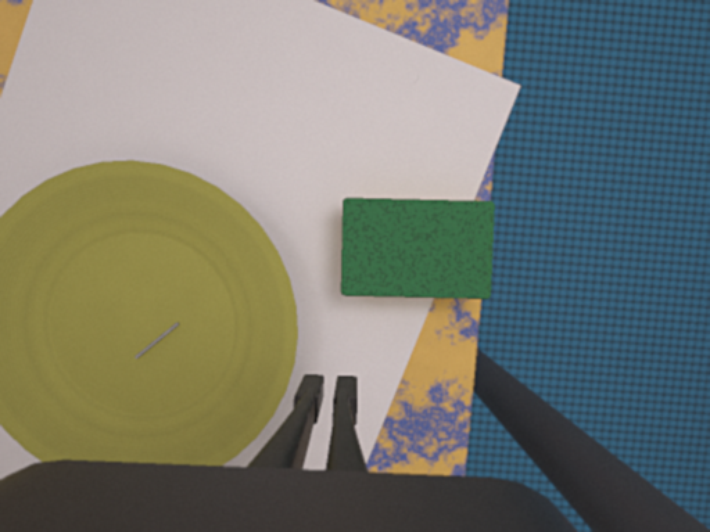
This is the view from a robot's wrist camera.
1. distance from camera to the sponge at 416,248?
The camera is 22.8 cm from the sponge at 416,248.
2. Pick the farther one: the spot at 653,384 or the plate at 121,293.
The spot at 653,384 is the farther one.
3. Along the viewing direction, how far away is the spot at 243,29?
Roughly 25.0 cm.
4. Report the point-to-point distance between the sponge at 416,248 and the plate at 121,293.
Straight line: 23.2 cm.
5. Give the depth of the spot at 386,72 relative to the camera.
25.2 cm from the camera.
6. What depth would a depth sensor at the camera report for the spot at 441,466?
26.8 cm or so.
